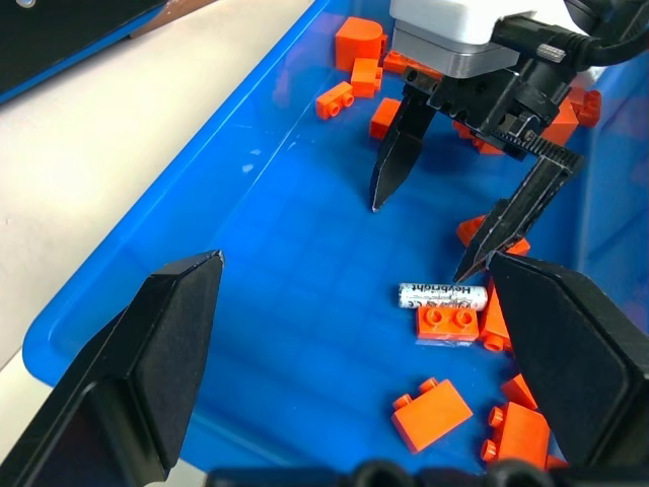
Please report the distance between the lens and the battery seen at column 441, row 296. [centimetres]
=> ~19.9 cm
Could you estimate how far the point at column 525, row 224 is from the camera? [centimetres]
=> ~18.5 cm
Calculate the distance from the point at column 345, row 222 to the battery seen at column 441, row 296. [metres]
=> ~0.073 m
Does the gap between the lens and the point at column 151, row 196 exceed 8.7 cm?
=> yes
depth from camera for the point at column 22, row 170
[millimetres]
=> ~268 mm
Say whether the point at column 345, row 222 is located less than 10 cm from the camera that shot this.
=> no
